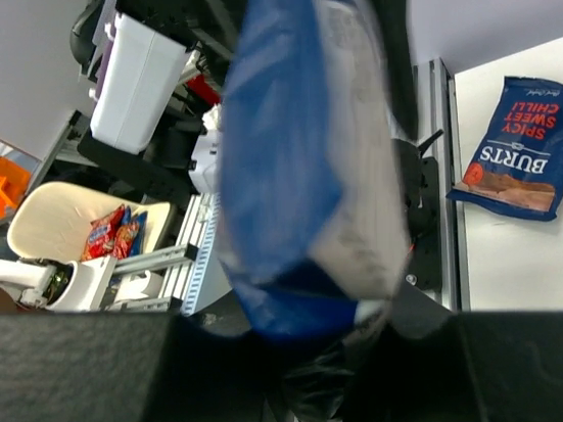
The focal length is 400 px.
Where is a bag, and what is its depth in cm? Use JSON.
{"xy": [521, 169], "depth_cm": 48.6}
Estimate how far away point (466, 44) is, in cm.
66.0
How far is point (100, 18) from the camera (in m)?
0.588
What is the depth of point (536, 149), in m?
0.484
